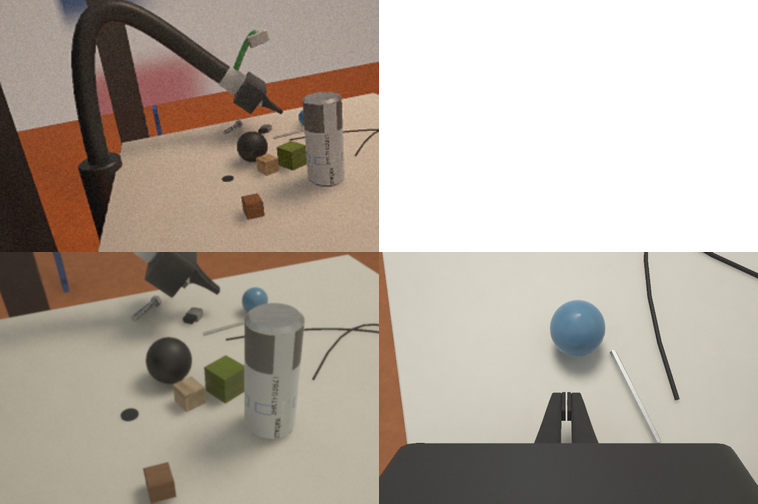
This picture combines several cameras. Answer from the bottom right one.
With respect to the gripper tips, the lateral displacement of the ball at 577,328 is 0.3 in to the right.
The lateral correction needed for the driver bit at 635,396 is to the right.
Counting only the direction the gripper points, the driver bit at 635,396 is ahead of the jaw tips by 1.0 in.
